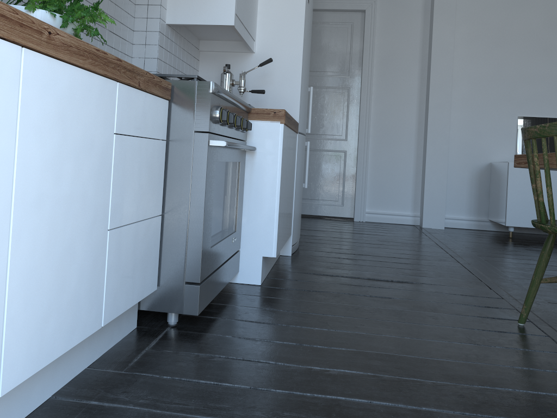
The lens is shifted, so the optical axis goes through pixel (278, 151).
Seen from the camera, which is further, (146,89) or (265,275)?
(265,275)

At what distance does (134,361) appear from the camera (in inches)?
56.3

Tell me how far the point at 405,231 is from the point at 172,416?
3880 millimetres

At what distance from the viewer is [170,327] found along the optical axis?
1.73 metres

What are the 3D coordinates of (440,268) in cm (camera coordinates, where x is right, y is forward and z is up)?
(103, 304, -74)

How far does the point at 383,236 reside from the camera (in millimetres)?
4268

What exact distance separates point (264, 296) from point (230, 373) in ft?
2.65

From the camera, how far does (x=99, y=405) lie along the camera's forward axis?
1.17 m

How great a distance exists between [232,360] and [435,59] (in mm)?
4323

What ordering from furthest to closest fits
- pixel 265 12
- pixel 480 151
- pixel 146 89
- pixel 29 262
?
pixel 480 151 → pixel 265 12 → pixel 146 89 → pixel 29 262

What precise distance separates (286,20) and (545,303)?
7.24ft

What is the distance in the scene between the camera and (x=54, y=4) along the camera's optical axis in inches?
48.5

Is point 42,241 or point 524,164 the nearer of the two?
point 42,241

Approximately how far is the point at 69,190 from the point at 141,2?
5.59 ft

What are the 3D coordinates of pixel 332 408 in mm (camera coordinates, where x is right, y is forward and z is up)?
(137, 1221, -654)

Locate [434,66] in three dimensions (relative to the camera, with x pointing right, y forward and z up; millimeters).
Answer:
(1652, 5059, 905)

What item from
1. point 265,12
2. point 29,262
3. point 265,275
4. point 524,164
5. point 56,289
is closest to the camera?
point 29,262

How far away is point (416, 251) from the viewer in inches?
141

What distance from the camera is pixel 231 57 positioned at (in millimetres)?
3228

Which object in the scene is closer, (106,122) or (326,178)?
(106,122)

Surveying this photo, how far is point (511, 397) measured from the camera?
1338 mm

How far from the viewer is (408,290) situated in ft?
7.98

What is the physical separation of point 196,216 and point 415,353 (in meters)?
0.88
